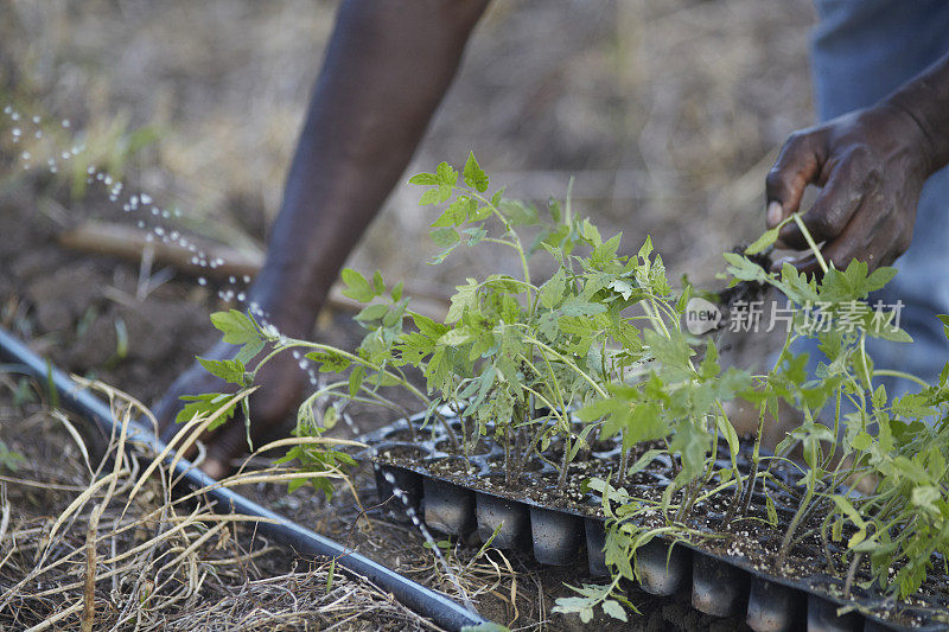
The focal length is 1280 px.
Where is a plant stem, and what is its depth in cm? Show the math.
Pixel: (795, 524)
Edge pixels: (777, 568), (811, 477)
Span in pixels = √((811 - 777)² + (568 - 477)²) = 97 px
Real span ≈ 5.4 cm
Depth = focal length · real span / span in pixels = 1280 · 5.4 / 97 = 71.3 cm
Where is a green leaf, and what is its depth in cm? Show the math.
Pixel: (207, 408)
Edge pixels: (178, 413), (236, 406)
Span in pixels = √((236 - 178)² + (413 - 406)²) = 58 px
Real span ≈ 3.5 cm
Depth = focal length · real span / span in pixels = 1280 · 3.5 / 58 = 77.2 cm
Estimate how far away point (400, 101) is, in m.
1.03
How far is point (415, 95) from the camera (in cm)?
103.4
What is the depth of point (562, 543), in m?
0.77
